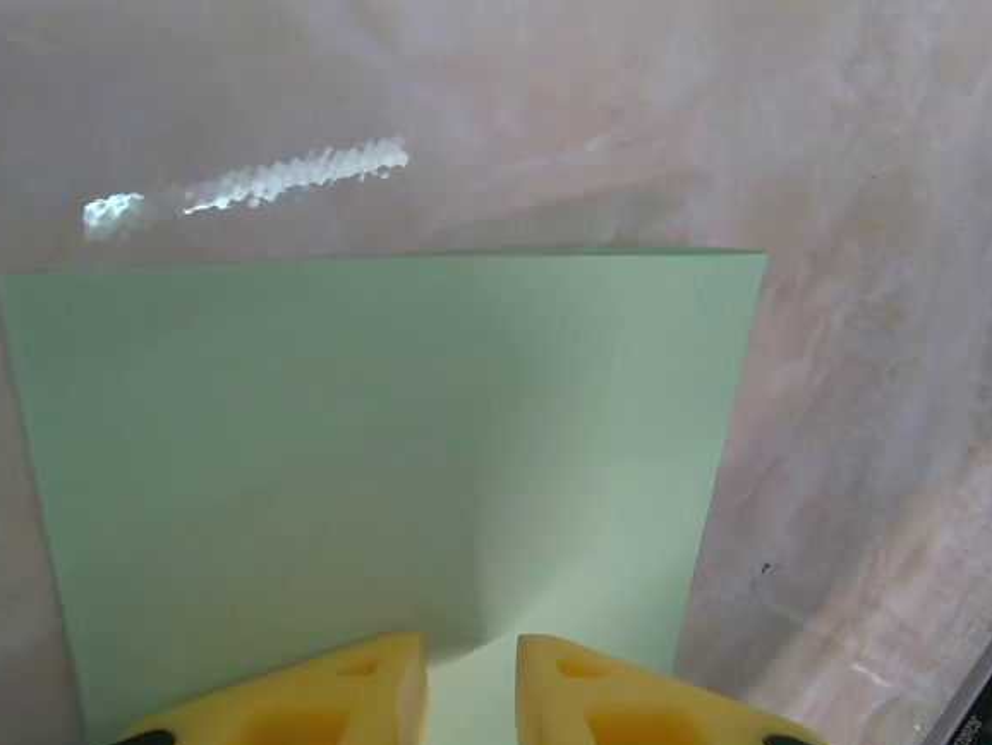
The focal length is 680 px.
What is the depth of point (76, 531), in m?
0.06
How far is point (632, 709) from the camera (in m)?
0.07
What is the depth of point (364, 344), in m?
0.07
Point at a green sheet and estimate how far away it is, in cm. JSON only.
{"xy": [304, 459], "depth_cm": 7.2}
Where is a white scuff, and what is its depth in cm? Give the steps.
Position in the image: (254, 184)
Opposite edges: (84, 223), (406, 152)
Size in the image = sqrt((406 - 84)**2 + (223 - 152)**2) = 330 px
True size ~ 3.2 cm
Distance = focal length * true size / size in the image = 680 * 3.2 / 330 = 6.6 cm
